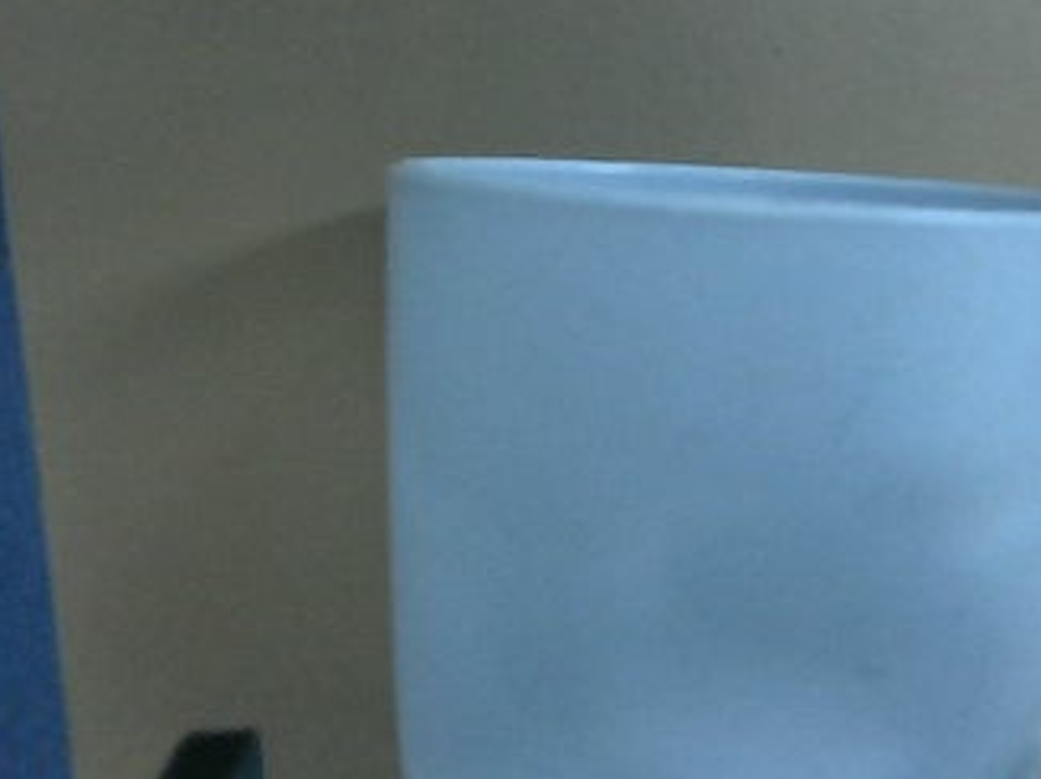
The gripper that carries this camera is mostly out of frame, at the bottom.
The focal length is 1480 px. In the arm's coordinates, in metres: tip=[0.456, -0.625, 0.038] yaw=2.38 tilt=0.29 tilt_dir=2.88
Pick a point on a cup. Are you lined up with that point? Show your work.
Cup: at (751, 434)
Spot straight below the gripper: (669, 726)
Offset right in the image ≈ 0.009 m
Offset up in the image ≈ 0.034 m
Image right, in the arm's axes = (cos(yaw), sin(yaw)) = (cos(2.38), sin(2.38)) = (-0.724, 0.690)
Image up, in the arm's axes = (-sin(yaw), cos(yaw)) = (-0.690, -0.724)
Move = offset right · image right + offset up · image up = 0.009 · (-0.724, 0.690) + 0.034 · (-0.690, -0.724) = (-0.030, -0.018) m
New position = tip + move = (0.456, -0.625) + (-0.030, -0.018) = (0.426, -0.643) m
Length of the move = √((-0.030)² + (-0.018)²) = 0.035 m
Lined up (within 0.02 m)? 0.035 ≥ 0.02, so no
